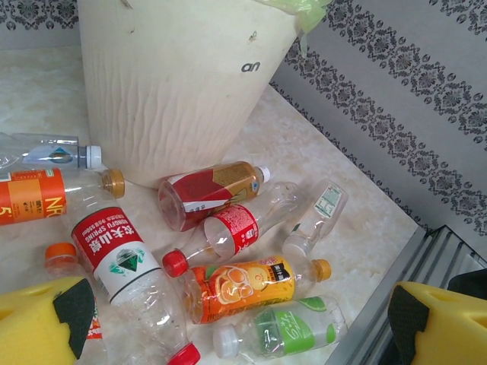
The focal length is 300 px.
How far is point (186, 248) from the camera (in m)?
0.37
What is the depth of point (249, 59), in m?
0.29
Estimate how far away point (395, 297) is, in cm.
9.2
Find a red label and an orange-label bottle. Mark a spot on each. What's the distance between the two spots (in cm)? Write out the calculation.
Red label: at (236, 217), depth ≈ 39.7 cm
Orange-label bottle: at (33, 195), depth ≈ 32.4 cm
Offset in the image plane ≈ 22.4 cm
Depth offset = 39.7 − 32.4 = 7.3 cm
Straight-line distance = √(offset in the image plane² + depth offset²) = √(22.4² + 7.3²) = 23.6 cm
